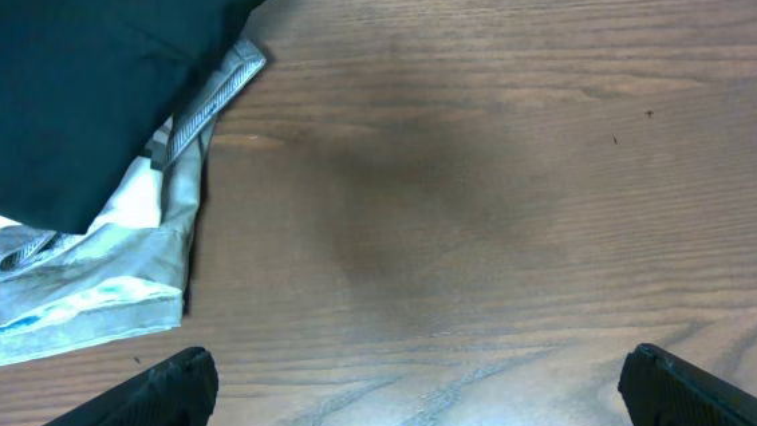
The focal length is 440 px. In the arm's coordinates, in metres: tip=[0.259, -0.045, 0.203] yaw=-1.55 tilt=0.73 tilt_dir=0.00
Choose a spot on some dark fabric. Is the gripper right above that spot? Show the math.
Dark fabric: pixel (110, 42)
Where the gripper would land: (413, 346)
Gap right in the picture ≈ -0.175 m
Gap up in the picture ≈ 0.166 m
Picture right, in the arm's axes = (cos(yaw), sin(yaw)) = (cos(-1.55), sin(-1.55)) = (0.021, -1.000)
Picture up, in the arm's axes = (-sin(yaw), cos(yaw)) = (1.000, 0.021)
Move = gap right × picture right + gap up × picture up = -0.175 × (0.021, -1.000) + 0.166 × (1.000, 0.021) = (0.162, 0.178) m
New position = tip + move = (0.259, -0.045) + (0.162, 0.178) = (0.421, 0.133) m
Length of the move = √(0.162² + 0.178²) = 0.241 m
Lined up (within 0.02 m)? 0.241 ≥ 0.02, so no
